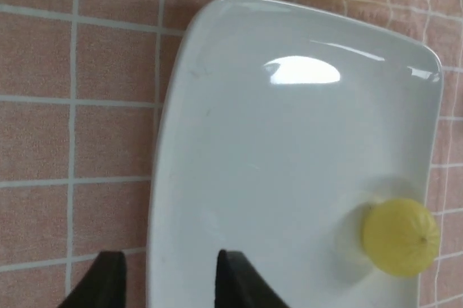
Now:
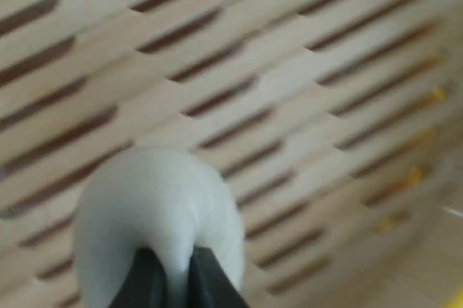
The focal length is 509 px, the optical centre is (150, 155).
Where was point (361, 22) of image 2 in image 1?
out of view
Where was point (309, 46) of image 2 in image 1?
out of view
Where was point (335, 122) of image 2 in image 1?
out of view
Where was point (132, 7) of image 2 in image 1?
out of view
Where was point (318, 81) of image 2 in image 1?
out of view
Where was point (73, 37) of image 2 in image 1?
out of view
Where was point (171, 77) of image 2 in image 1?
out of view
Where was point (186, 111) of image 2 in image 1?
out of view
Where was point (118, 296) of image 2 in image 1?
on the gripper
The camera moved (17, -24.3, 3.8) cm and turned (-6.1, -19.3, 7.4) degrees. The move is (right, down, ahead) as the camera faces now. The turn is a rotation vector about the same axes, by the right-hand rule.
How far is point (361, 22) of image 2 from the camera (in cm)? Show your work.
In image 1: out of view, so can't triangulate
Depth ~ 18.7 cm
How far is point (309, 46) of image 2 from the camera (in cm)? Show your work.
In image 1: out of view, so can't triangulate
Depth ~ 18.6 cm
